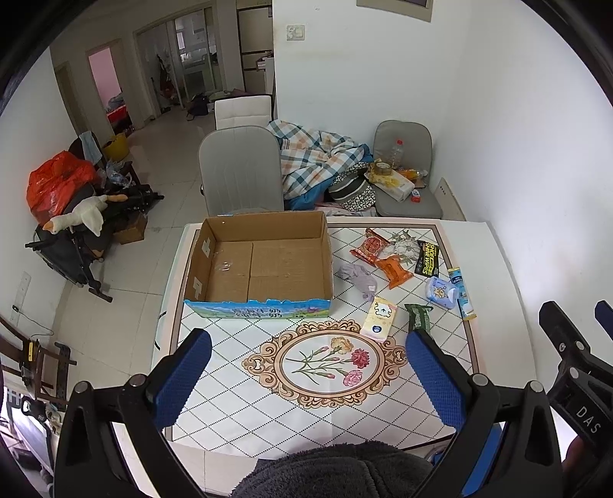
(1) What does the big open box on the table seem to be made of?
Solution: It seems to be made of cardboard.
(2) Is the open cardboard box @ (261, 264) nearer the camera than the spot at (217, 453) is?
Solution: no
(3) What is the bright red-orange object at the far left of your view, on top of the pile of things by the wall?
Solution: It is a full-looking plastic bag.
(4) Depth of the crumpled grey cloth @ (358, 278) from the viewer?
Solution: approx. 59.1 centimeters
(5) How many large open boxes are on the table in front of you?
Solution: Just one
